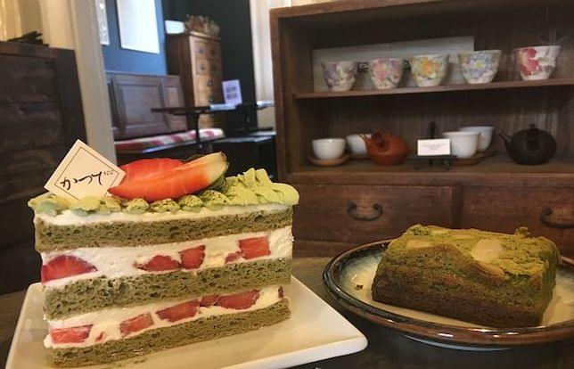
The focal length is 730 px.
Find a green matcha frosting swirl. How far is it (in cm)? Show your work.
Location: (193, 203)
Endpoints: (33, 209), (295, 190)
Apparent span = √((295 - 33)² + (209 - 190)²) = 263 px
True span ≈ 10.3 cm
Depth = focal length · true span / apparent span = 730 · 10.3 / 263 = 28.6 cm
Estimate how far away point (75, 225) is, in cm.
26.9
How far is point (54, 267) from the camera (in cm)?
27.0
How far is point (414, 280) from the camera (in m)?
0.299
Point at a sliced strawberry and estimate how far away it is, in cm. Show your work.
Location: (173, 179)
Endpoints: (110, 192), (226, 166)
Apparent span = √((226 - 110)² + (192 - 166)²) = 119 px
True span ≈ 4.7 cm
Depth = focal length · true span / apparent span = 730 · 4.7 / 119 = 28.8 cm
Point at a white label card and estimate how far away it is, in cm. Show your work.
Location: (84, 174)
Endpoints: (45, 183), (122, 170)
Apparent span = √((122 - 45)² + (183 - 170)²) = 78 px
True span ≈ 3.0 cm
Depth = focal length · true span / apparent span = 730 · 3.0 / 78 = 28.1 cm
